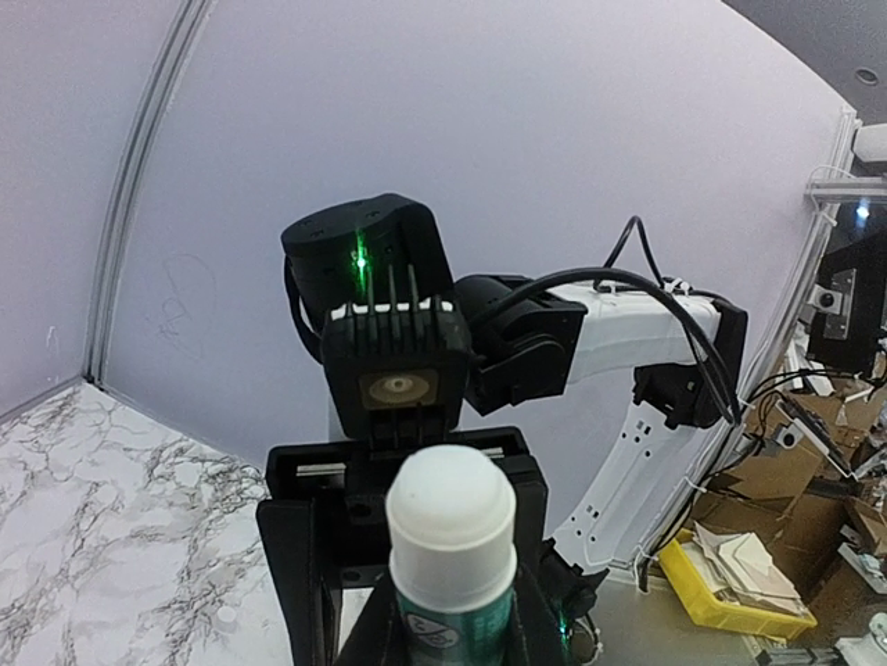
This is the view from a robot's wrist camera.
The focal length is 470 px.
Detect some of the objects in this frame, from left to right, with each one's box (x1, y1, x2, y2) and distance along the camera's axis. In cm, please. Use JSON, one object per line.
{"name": "yellow plastic tray", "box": [658, 530, 818, 640], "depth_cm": 60.8}
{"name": "white paper", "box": [682, 543, 729, 594], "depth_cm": 63.8}
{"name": "brown cardboard box", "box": [692, 493, 847, 597], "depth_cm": 206.1}
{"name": "brown cardboard box", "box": [729, 440, 823, 501], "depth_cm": 195.1}
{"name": "brown cardboard box", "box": [793, 380, 887, 448], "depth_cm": 199.1}

